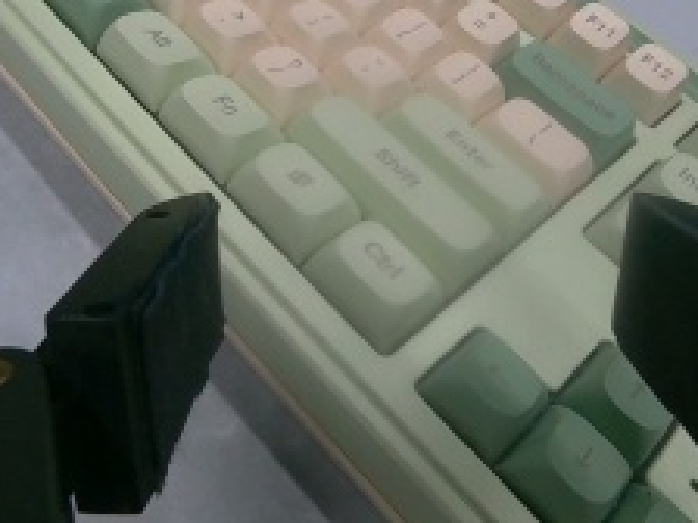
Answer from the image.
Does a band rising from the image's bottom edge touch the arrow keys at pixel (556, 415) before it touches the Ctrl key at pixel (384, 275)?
yes
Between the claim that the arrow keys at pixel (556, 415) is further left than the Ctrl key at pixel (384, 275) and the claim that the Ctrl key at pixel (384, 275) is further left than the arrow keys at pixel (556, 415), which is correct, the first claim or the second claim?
the second claim
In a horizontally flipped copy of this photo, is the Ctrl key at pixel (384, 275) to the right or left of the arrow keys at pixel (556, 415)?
right
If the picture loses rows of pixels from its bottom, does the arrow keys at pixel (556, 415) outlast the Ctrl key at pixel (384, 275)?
no
